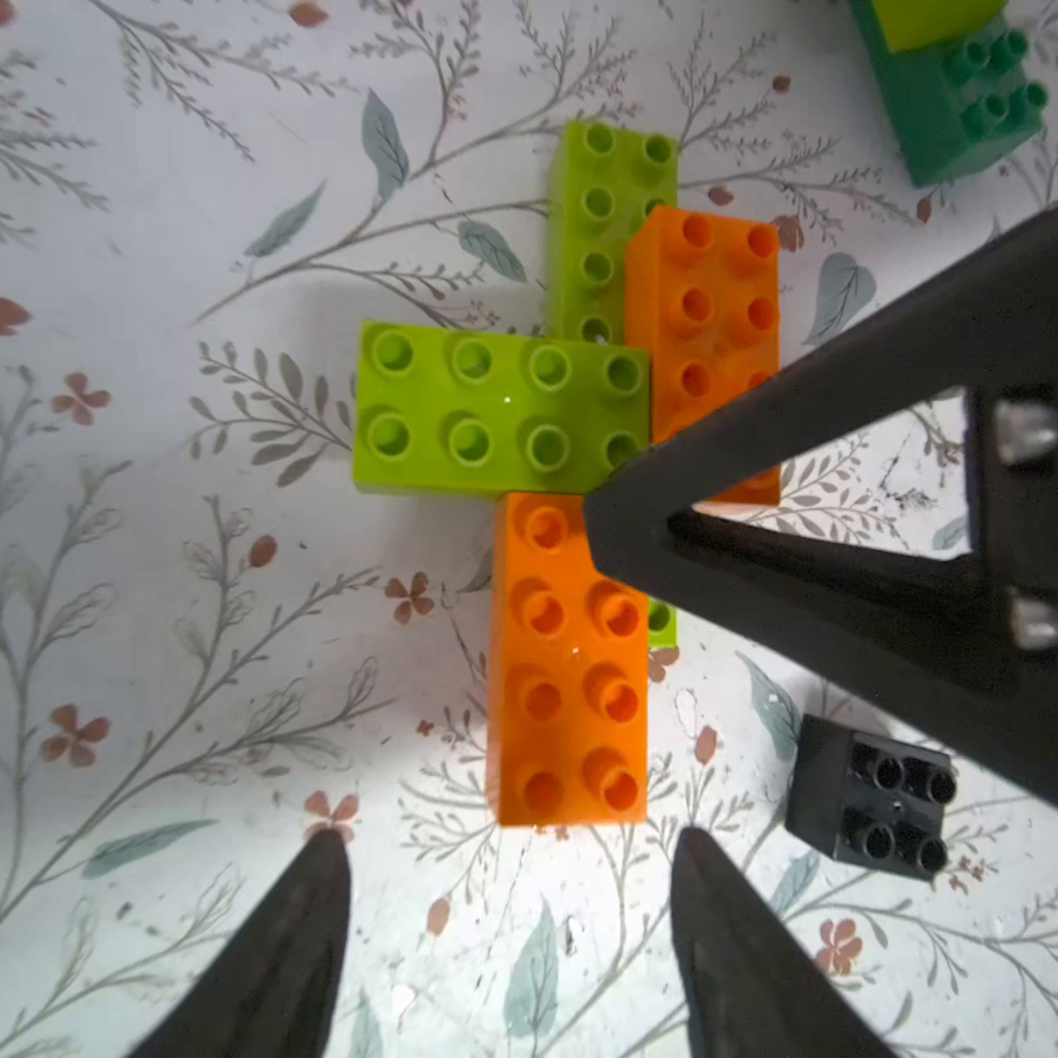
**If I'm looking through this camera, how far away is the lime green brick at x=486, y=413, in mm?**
About 125 mm from the camera.

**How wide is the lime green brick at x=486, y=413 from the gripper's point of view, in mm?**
roughly 32 mm

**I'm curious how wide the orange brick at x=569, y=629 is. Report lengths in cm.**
Approximately 3 cm.

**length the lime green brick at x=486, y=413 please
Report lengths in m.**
My estimate is 0.06 m.

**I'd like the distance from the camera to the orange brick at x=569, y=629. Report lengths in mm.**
About 122 mm from the camera.

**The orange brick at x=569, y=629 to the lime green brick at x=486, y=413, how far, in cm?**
5 cm

